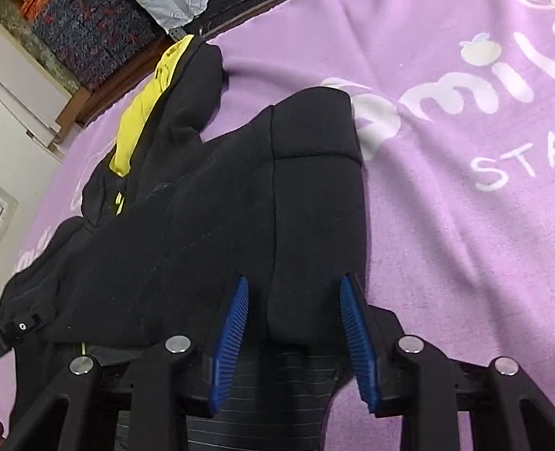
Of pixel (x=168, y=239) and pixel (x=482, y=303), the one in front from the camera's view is pixel (x=482, y=303).
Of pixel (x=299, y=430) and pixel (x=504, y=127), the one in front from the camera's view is pixel (x=299, y=430).
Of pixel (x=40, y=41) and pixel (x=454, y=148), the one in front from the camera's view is pixel (x=454, y=148).
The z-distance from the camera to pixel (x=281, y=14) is 36.4 centimeters.
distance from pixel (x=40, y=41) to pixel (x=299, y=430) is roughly 173.9 centimeters
